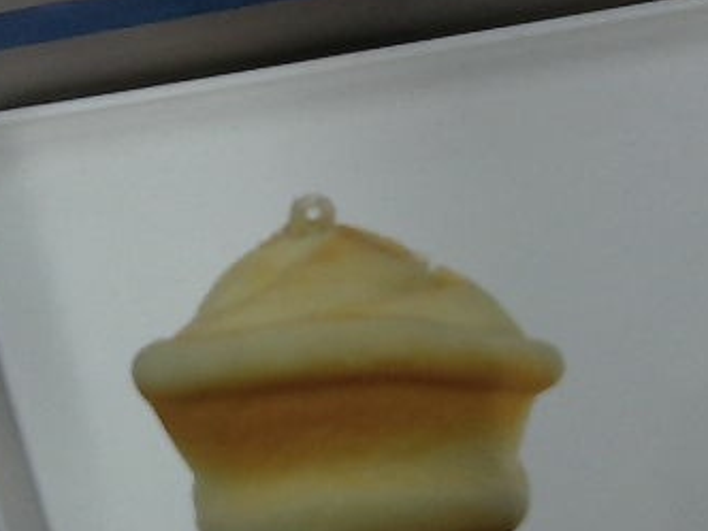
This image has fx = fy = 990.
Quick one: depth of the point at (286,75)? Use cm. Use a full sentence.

The z-distance from the camera to the point at (286,75) is 26.2 centimetres.

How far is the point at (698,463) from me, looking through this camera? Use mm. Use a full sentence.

Relative to the camera, the point at (698,463) sits at a depth of 316 millimetres.

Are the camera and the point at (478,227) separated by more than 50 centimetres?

no

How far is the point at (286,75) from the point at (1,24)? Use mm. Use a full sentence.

The segment joining the point at (286,75) and the point at (1,24) has a length of 79 millimetres.

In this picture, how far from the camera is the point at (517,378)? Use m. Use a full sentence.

The point at (517,378) lies at roughly 0.133 metres from the camera.

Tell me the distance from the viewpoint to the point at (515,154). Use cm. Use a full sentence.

The distance from the camera to the point at (515,154) is 27.9 centimetres.

